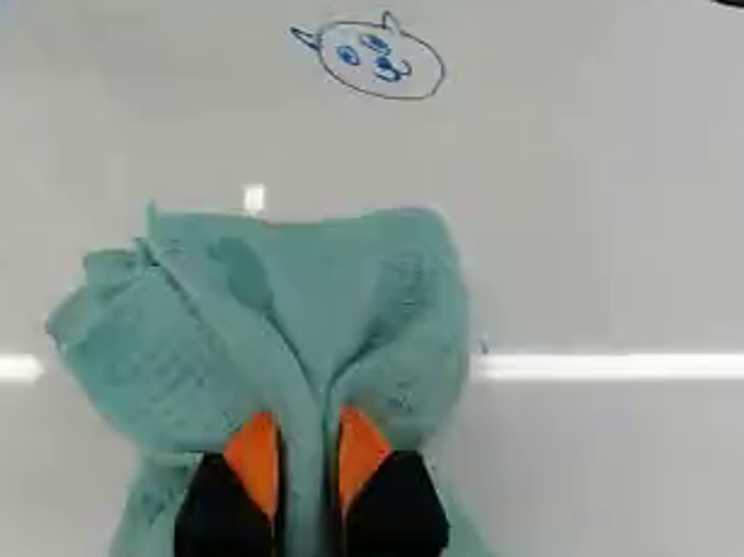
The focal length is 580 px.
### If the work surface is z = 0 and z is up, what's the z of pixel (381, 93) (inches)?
0.0

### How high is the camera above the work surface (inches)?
9.7

